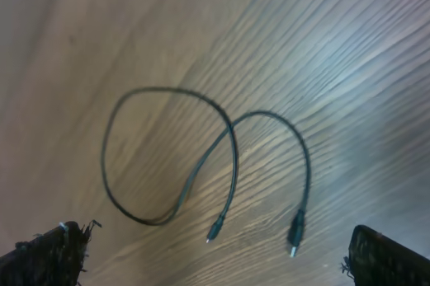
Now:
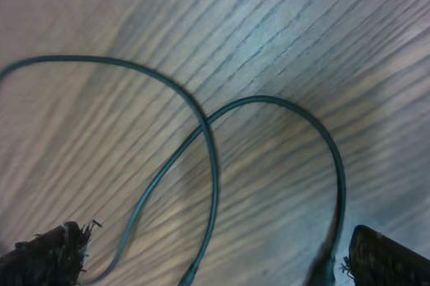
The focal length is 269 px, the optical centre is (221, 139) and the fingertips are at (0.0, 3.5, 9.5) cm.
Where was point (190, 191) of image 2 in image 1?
[221, 168]
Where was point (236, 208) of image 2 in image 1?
[247, 178]
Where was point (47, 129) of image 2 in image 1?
[144, 129]
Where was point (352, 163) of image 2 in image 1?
[314, 152]
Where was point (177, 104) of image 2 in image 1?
[214, 115]
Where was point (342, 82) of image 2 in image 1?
[305, 104]
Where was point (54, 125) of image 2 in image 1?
[149, 126]
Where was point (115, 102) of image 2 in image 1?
[182, 113]
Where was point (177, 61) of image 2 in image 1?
[215, 91]
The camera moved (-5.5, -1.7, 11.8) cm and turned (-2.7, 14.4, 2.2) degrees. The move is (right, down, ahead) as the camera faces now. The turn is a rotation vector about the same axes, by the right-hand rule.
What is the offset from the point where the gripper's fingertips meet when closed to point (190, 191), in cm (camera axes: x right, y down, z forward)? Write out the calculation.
In image 1: (221, 168)
Lens distortion: small
Corrected for the turn = (221, 168) rotated by (2.7, -14.4, -2.2) degrees = (153, 157)
Parallax in x = 153 - 190 = -37 px
Pixels from centre = 153 - 221 = -68 px
Depth = (focal length * move right - pixels from centre * move ahead) / parallax = (269 * (-5.5) - (-68) * 11.8) / (-37) = (-1479.5 - (-802.4)) / (-37) = -677.1 / (-37) = 18.3 cm
Right of the camera = (x - centre x) * depth / focal length = (190 - 221) * 18.3 / 269 = -2.1 cm
Down from the camera = (y - centre y) * depth / focal length = (191 - 139) * 18.3 / 269 = 3.5 cm
Offset = (right, down, depth) - fingertips = (-2.1, 3.5, 18.3) - (0.0, 3.5, 9.5) = (-2.1, 0.0, 8.8) cm
Would closing now pinch that exact spot? no
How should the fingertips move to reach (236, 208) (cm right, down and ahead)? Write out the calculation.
In image 1: (247, 178)
Lens distortion: small
Corrected for the turn = (247, 178) rotated by (2.7, -14.4, -2.2) degrees = (180, 166)
Parallax in x = 180 - 236 = -56 px
Pixels from centre = 180 - 221 = -41 px
Depth = (focal length * move right - pixels from centre * move ahead) / parallax = (269 * (-5.5) - (-41) * 11.8) / (-56) = (-1479.5 - (-483.8)) / (-56) = -995.7 / (-56) = 17.8 cm
Right of the camera = (x - centre x) * depth / focal length = (236 - 221) * 17.8 / 269 = 1.0 cm
Down from the camera = (y - centre y) * depth / focal length = (208 - 139) * 17.8 / 269 = 4.6 cm
Offset = (right, down, depth) - fingertips = (1.0, 4.6, 17.8) - (0.0, 3.5, 9.5) = (1.0, 1.1, 8.3) cm
Would closing now pinch that exact spot? no
